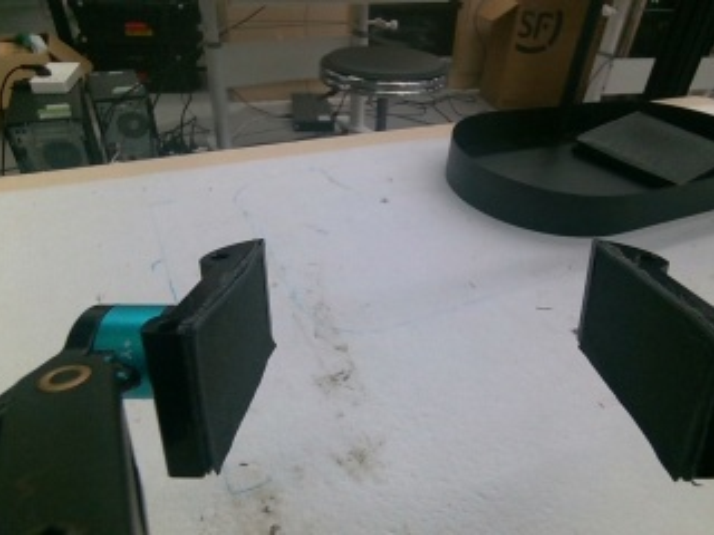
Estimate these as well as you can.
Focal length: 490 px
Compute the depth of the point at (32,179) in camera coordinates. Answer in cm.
35.1 cm
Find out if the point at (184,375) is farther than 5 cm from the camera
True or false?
True
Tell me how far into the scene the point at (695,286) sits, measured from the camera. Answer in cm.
27.5 cm
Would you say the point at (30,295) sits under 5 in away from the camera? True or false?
False
